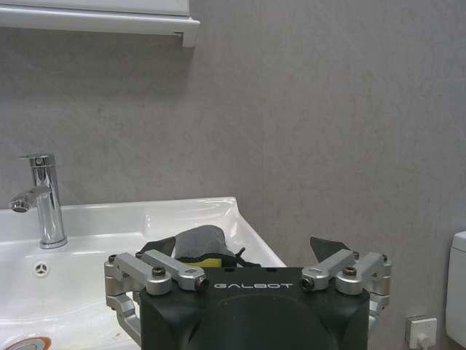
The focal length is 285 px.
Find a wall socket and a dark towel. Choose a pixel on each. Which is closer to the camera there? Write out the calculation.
Wall socket: at (423, 329), depth ≈ 85.3 cm
Dark towel: at (196, 240), depth ≈ 48.5 cm
Compare the depths: 48.5 < 85.3
Closer to the camera: dark towel
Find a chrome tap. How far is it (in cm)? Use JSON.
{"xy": [44, 201], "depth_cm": 56.6}
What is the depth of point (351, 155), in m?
0.784
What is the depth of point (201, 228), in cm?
54.2
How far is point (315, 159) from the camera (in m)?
0.766
